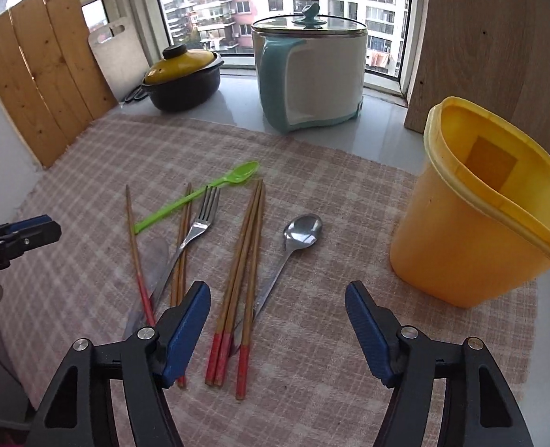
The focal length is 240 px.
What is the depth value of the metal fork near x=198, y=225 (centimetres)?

25.3 centimetres

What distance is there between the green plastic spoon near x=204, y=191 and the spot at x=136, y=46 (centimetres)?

57.4 centimetres

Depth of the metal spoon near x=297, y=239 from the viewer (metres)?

0.234 metres

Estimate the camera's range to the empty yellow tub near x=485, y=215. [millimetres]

87 millimetres

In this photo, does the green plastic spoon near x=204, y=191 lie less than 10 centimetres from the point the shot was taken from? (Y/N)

N

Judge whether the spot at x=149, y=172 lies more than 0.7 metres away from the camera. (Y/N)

N

